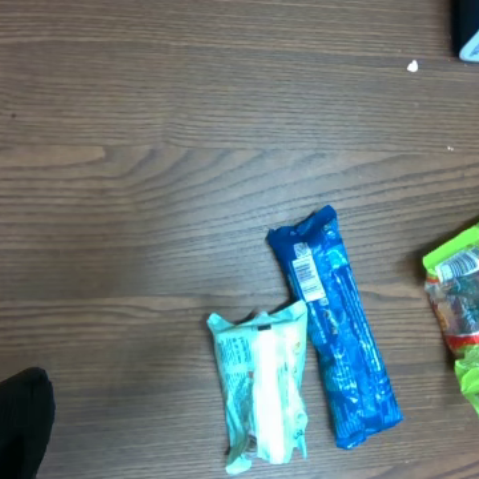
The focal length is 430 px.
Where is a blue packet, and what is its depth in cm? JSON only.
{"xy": [306, 244], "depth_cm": 35.4}
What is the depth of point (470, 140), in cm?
41.6
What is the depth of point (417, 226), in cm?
40.1
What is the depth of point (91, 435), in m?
0.341
